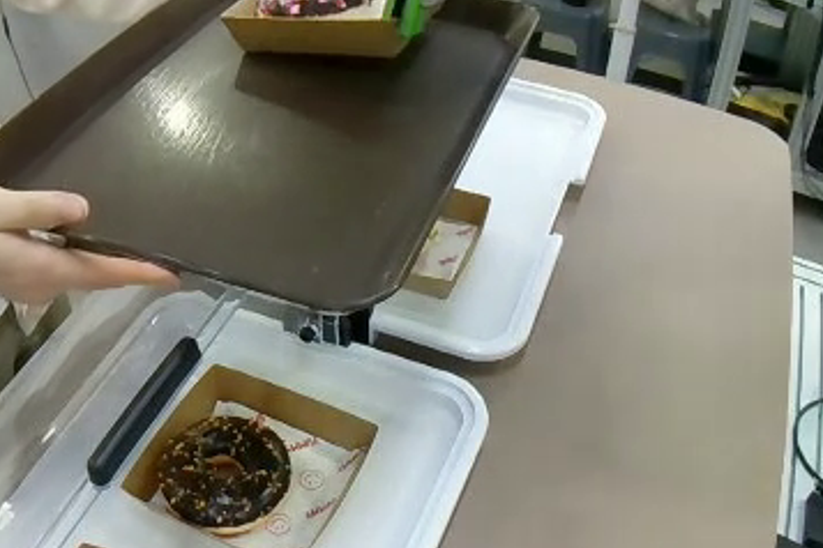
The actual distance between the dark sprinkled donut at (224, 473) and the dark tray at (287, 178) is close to 21cm.
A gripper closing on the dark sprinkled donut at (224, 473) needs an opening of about 9cm.
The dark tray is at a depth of 50cm.
